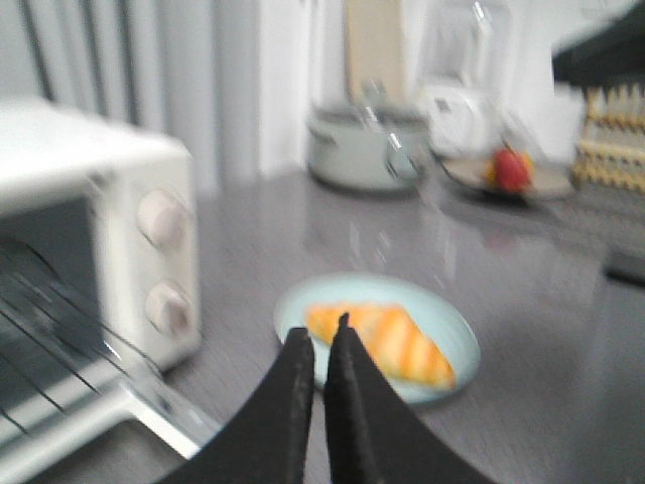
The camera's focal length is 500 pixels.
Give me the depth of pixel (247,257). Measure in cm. 65.9 centimeters
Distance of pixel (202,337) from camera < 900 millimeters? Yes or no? Yes
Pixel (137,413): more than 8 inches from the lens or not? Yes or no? Yes
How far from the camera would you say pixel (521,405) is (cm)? 44.7 centimeters
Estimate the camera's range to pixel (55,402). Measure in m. 0.349 meters
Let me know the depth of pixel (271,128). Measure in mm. 1023 millimeters
